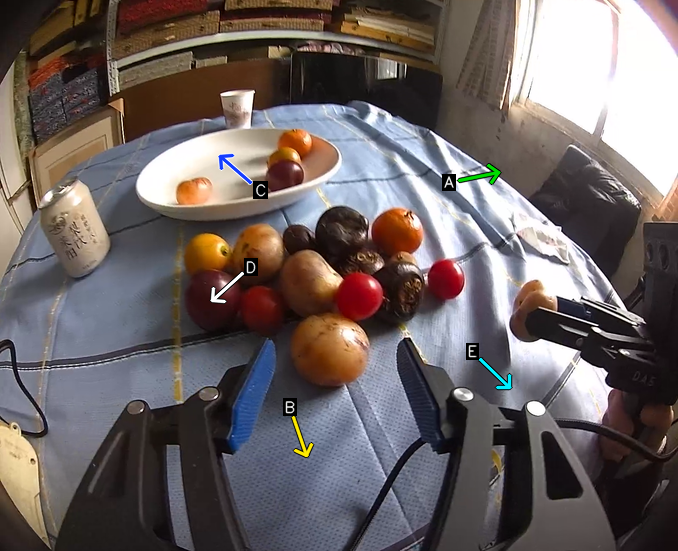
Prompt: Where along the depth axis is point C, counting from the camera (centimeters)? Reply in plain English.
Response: About 33.5 cm from the camera.

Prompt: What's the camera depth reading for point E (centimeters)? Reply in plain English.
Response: Somewhere near 14.1 cm.

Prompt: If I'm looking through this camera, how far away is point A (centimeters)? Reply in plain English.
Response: Its depth is about 125.1 cm.

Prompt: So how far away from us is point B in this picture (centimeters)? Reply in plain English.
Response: Depth: 11.4 cm.

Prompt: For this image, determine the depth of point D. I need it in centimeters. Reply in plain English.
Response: Around 14.8 cm.

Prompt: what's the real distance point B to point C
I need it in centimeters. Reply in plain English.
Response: Looks like 38.9 cm.

